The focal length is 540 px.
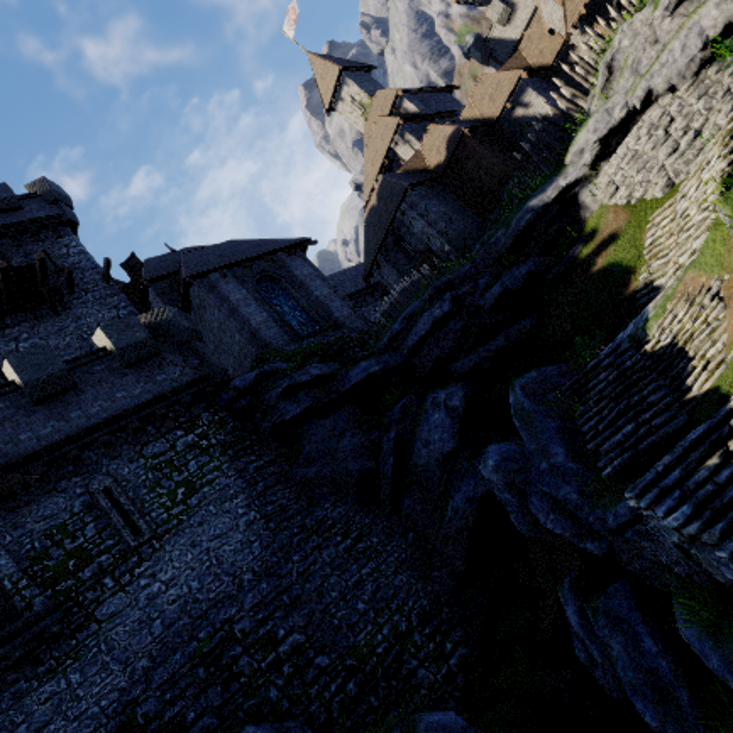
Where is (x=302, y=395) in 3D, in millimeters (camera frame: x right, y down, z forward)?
(-2374, 1075, 20671)

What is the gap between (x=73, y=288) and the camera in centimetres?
2830

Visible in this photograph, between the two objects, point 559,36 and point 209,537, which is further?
point 559,36

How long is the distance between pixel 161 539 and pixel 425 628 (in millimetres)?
8693

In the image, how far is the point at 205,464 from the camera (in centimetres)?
1927

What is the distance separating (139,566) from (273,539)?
4035mm

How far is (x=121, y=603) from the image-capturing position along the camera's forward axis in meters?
16.0

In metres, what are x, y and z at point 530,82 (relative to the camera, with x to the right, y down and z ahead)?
(9.03, -15.57, 28.81)

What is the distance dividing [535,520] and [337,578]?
6837 millimetres

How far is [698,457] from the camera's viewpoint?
935cm

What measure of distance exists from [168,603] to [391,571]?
270 inches

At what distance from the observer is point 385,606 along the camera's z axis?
1742 centimetres

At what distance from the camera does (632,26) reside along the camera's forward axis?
58.0ft

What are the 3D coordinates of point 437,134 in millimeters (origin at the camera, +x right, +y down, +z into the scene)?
(4170, -13421, 30855)

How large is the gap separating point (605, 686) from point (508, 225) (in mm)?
16227

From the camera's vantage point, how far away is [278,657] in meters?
15.8

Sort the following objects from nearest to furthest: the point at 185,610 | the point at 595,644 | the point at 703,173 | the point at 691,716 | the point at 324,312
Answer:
the point at 691,716 → the point at 595,644 → the point at 703,173 → the point at 185,610 → the point at 324,312

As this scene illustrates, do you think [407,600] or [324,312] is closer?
[407,600]

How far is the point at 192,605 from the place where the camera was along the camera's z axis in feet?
54.1

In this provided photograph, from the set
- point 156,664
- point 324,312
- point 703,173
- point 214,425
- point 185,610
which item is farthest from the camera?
point 324,312

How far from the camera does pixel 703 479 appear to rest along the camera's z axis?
29.5 ft

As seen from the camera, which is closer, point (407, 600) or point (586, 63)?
point (407, 600)

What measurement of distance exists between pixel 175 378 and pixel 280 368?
12.5 ft
